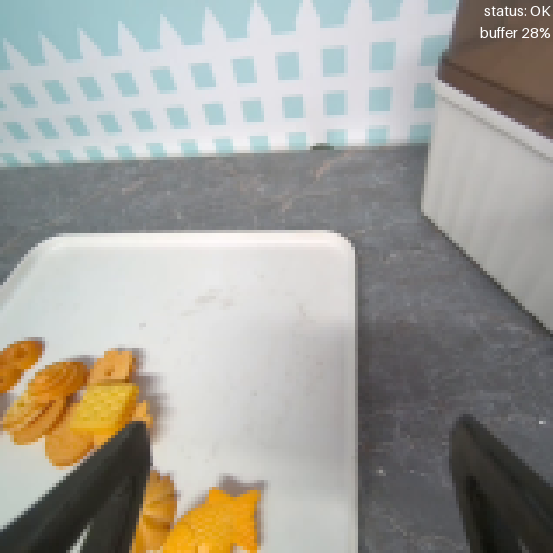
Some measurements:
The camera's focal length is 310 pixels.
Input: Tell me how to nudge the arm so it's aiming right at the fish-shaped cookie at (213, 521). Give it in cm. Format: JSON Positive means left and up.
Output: {"left_cm": 5.0, "up_cm": -12.4}
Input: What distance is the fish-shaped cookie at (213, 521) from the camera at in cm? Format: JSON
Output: {"value_cm": 18.8}
